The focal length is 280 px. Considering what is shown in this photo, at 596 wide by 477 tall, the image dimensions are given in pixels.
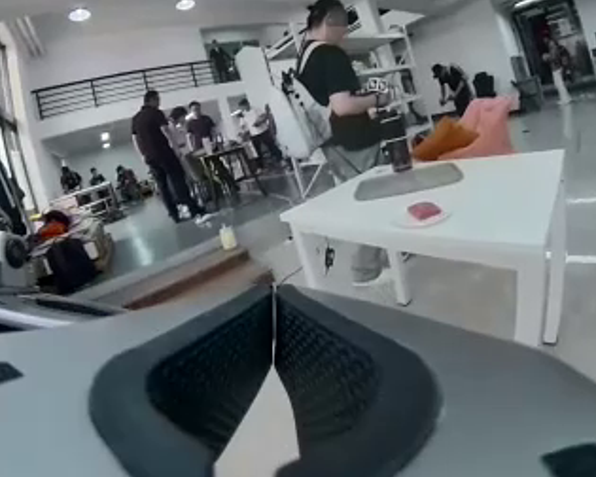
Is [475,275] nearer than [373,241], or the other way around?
[373,241]

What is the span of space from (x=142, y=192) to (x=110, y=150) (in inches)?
39.15

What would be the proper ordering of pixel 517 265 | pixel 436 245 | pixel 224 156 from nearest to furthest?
pixel 517 265 → pixel 436 245 → pixel 224 156

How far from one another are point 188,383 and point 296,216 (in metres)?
0.94

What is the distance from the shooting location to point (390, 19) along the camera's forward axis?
3944 millimetres

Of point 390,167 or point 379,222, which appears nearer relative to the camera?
point 379,222

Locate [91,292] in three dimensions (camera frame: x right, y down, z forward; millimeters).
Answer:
(-1639, 532, 2092)

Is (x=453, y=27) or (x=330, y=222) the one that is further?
(x=453, y=27)

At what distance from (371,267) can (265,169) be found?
3141mm

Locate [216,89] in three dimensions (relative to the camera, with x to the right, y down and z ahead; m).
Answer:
(-1.538, -2.714, 4.703)

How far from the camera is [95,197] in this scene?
462.2 cm

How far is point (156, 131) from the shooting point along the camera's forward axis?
3158 millimetres

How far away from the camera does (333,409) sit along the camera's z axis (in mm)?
85

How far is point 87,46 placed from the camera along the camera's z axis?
3.55 metres

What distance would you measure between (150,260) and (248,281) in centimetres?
107.7

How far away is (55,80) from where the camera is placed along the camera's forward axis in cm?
355.7

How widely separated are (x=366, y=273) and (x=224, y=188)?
279.9 centimetres

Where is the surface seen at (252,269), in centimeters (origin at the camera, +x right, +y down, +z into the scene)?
(-36.1, 25.7, 235.9)

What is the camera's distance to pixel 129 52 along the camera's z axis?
12.850 feet

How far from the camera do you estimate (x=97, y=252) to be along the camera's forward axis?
95.77 inches

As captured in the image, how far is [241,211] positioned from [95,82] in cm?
380.0

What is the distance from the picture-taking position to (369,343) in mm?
79

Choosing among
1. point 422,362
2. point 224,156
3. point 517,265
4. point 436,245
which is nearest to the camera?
point 422,362
